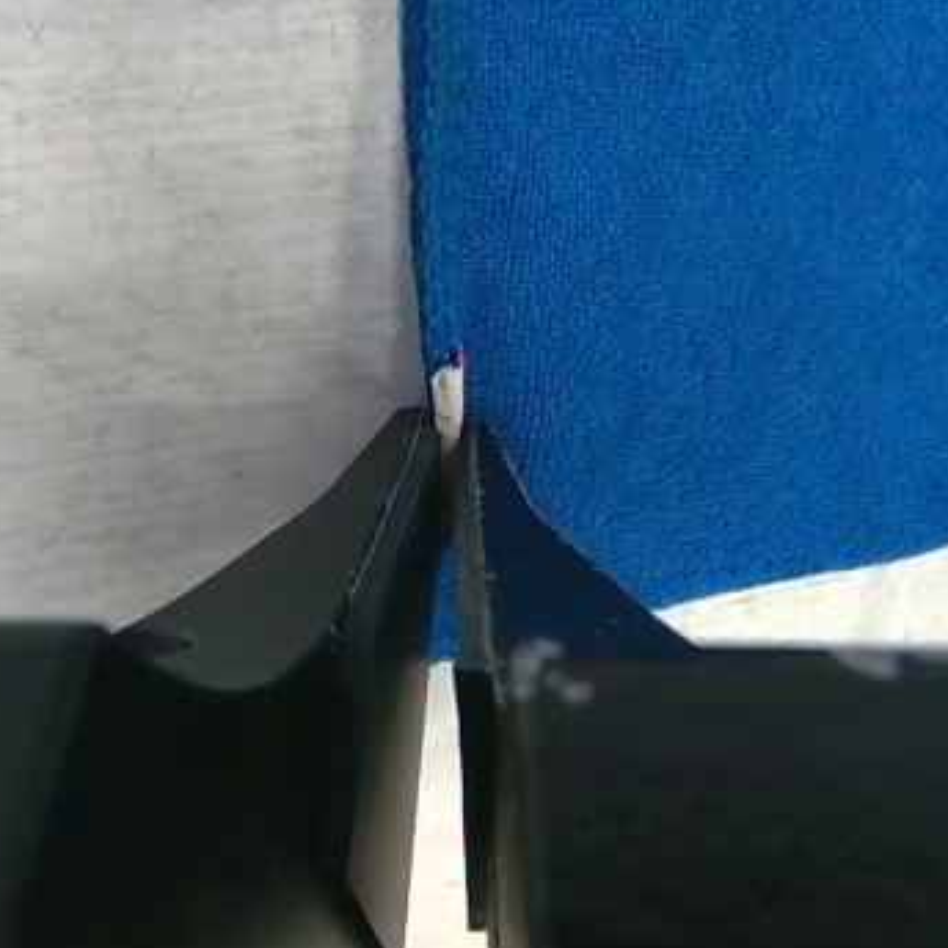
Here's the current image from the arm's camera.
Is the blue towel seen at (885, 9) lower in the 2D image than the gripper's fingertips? No.
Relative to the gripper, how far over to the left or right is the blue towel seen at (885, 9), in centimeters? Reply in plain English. The sideways correction needed to align the end effector with the blue towel seen at (885, 9) is 6.1cm right.
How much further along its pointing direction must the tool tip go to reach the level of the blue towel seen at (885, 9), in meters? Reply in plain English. The approach depth from the fingertips to the blue towel seen at (885, 9) is about 0.048m.
